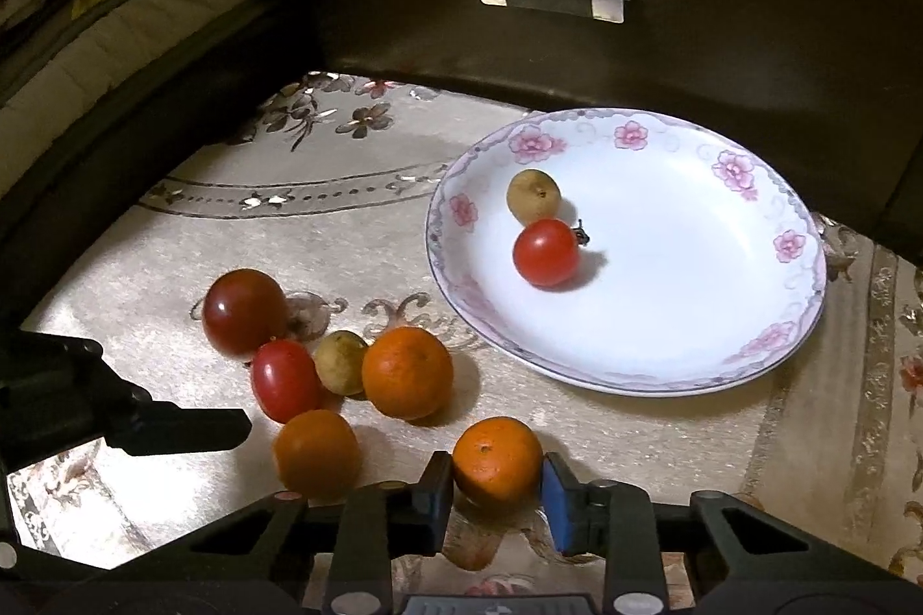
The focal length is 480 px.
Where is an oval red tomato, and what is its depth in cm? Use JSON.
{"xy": [285, 381], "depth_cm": 17.5}
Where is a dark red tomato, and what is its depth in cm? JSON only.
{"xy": [245, 311], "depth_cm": 18.0}
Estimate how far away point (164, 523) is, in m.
0.16
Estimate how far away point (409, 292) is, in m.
0.22
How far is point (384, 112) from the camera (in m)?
0.31
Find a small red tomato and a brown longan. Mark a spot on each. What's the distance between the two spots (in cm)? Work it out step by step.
Small red tomato: at (547, 252), depth ≈ 19.6 cm
Brown longan: at (534, 194), depth ≈ 21.5 cm
Difference across the image ≈ 3.2 cm
Depth difference = 21.5 - 19.6 = 1.9 cm
Total distance = sqrt(difference across the image^2 + depth difference^2) = sqrt(3.2^2 + 1.9^2) = 3.7 cm
